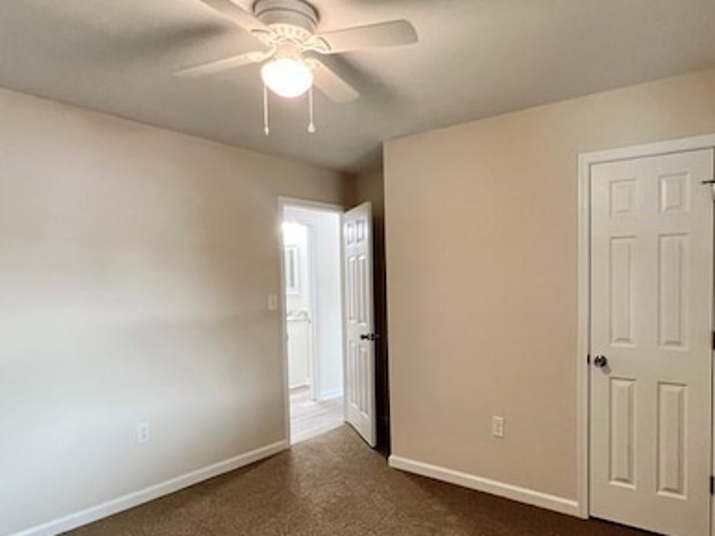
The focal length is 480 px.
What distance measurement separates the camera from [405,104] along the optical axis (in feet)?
9.09

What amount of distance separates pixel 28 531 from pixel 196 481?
909 mm

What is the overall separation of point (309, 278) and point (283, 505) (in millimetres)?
3212

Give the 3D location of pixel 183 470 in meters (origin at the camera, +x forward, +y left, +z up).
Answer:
(3.37, 1.11, -1.36)

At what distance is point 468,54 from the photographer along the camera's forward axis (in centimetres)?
212

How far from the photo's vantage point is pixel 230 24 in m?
2.02

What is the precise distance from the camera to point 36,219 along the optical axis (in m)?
2.88

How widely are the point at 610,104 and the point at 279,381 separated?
119 inches

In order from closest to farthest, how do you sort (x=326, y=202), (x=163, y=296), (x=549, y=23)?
(x=549, y=23)
(x=163, y=296)
(x=326, y=202)

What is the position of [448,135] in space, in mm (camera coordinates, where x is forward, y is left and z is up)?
(3113, -612, 842)

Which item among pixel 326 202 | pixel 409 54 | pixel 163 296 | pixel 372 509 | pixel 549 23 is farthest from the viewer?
pixel 326 202

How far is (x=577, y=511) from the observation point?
8.07ft

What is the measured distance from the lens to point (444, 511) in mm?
2686

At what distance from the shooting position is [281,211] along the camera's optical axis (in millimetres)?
4015

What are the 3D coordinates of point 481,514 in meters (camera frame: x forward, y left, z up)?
(2.60, -0.72, -1.42)

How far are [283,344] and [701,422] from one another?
2945mm

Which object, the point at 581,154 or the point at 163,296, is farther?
the point at 163,296

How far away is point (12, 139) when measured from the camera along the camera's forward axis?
2.83 m

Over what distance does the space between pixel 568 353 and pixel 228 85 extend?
2282mm

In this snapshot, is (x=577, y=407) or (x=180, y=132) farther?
(x=180, y=132)

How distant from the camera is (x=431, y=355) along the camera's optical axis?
3.23 meters

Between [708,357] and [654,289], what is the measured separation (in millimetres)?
406

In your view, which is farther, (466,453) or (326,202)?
(326,202)
